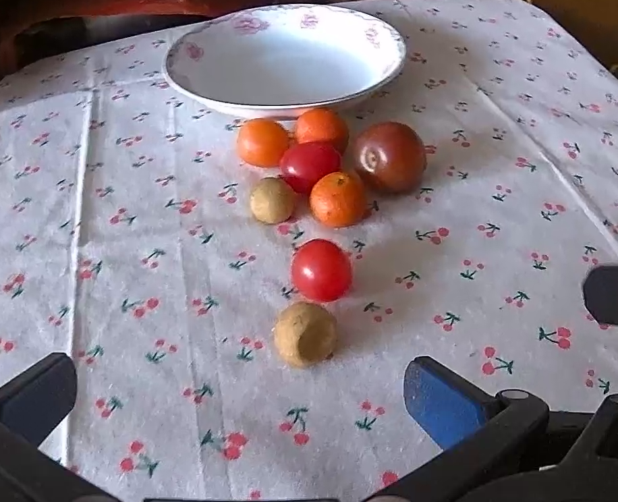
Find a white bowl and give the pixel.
285,92
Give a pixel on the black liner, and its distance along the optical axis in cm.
can't see any black liner
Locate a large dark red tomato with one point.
390,157
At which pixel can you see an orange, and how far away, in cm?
339,200, 26.6 cm
